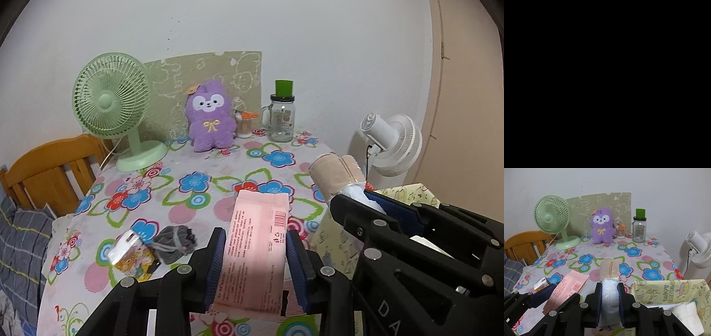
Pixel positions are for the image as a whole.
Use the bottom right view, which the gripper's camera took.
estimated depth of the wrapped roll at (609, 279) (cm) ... 11.4
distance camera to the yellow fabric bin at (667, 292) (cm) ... 18.2
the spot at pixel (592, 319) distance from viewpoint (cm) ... 6.3
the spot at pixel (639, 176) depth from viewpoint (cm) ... 47.5
